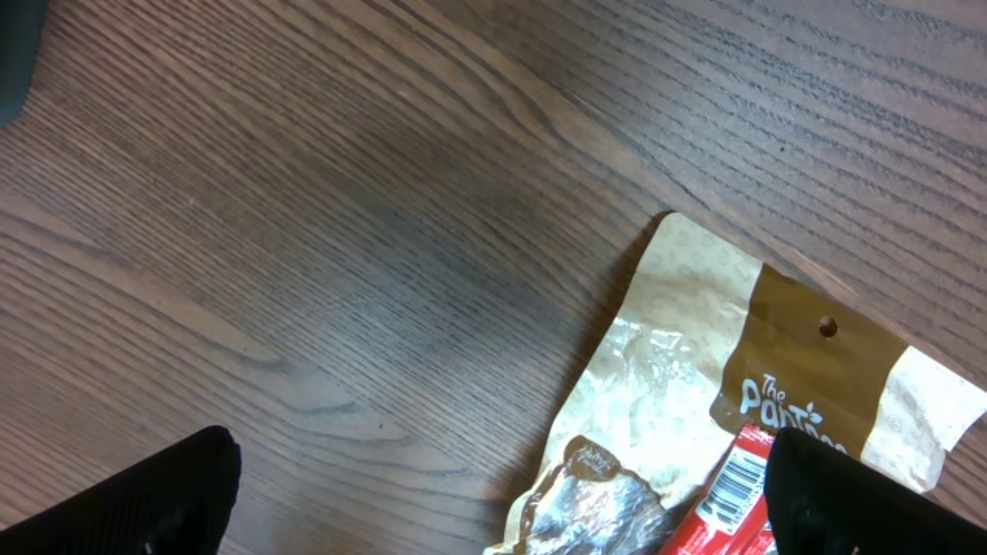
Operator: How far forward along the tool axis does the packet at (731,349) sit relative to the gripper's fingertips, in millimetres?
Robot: 85 mm
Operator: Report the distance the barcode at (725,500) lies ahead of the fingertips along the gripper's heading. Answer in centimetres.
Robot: 6 cm
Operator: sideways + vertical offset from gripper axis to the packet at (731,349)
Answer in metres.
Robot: 0.09 m right, 0.03 m down
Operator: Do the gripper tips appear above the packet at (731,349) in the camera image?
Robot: no
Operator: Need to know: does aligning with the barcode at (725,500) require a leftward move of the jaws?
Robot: no
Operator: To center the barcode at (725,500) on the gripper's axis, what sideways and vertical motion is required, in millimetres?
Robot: 86 mm right, 82 mm down
